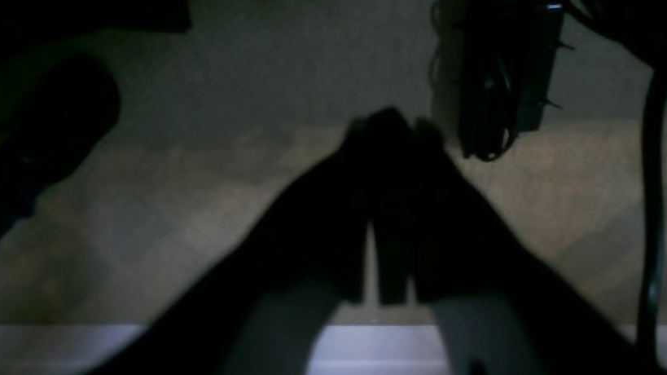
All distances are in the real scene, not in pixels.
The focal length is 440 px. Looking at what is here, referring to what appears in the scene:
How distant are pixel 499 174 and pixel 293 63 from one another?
17.29 inches

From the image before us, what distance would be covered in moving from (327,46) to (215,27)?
0.162 m

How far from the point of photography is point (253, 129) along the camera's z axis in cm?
76.8

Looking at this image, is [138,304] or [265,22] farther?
[138,304]

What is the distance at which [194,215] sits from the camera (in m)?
0.931

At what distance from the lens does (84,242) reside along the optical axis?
102.9cm

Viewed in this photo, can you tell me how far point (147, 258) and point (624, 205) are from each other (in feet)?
3.387

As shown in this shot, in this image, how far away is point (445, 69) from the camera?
655 mm

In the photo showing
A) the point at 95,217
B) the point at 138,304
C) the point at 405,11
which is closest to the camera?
the point at 405,11

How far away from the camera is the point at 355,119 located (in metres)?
0.732

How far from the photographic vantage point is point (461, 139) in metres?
0.686

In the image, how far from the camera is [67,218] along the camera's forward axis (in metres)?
0.980

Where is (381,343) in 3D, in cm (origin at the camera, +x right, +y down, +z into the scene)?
(13.5, 42.5, 121.4)

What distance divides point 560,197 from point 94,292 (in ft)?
3.646

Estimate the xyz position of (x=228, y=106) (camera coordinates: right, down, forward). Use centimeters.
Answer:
(-16.8, -13.3, 74.3)

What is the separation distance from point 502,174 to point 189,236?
65.5cm

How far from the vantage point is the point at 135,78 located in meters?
0.729

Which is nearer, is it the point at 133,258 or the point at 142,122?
the point at 142,122

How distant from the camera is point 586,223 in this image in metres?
0.892

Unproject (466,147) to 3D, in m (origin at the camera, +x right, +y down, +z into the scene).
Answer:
(0.212, -0.063, 0.684)

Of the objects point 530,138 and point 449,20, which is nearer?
point 449,20

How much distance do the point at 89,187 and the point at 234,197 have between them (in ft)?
0.932

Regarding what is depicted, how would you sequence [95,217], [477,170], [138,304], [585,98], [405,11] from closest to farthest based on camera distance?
[405,11] → [585,98] → [477,170] → [95,217] → [138,304]
